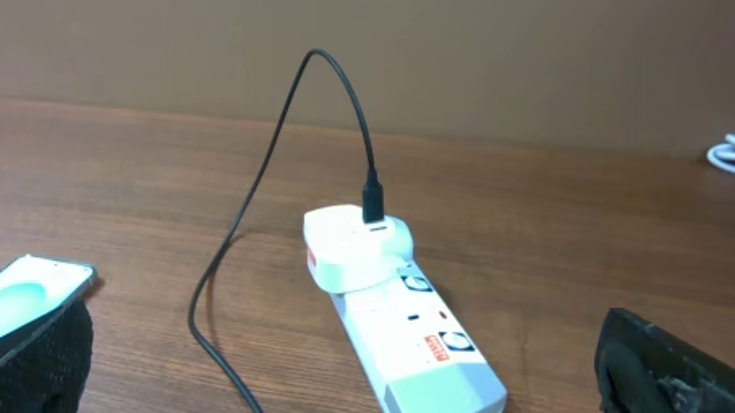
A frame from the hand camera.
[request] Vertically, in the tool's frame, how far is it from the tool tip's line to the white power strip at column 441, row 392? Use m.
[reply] 0.167 m down
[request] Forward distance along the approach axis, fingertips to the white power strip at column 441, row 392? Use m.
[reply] approximately 0.126 m
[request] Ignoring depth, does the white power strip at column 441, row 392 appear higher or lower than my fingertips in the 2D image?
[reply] lower
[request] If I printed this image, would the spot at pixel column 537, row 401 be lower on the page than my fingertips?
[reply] yes
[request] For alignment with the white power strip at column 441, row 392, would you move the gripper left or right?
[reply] right
